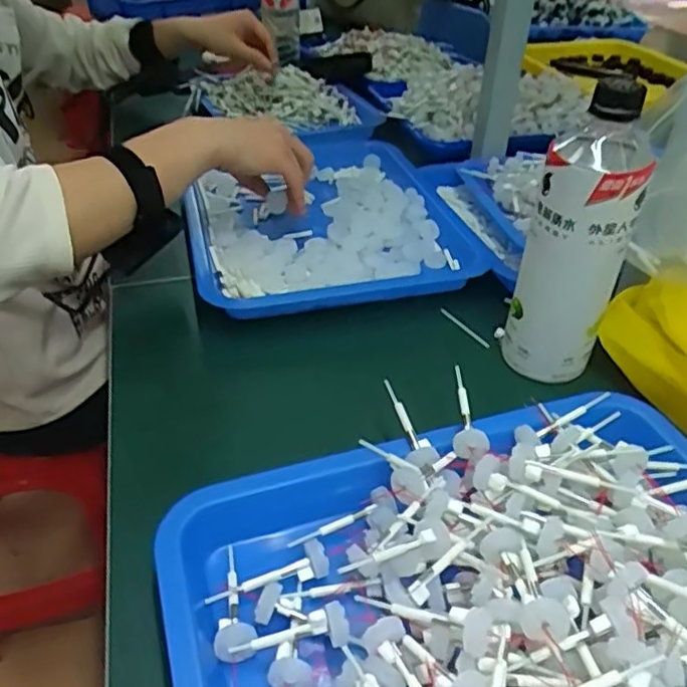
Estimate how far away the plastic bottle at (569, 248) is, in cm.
45.2
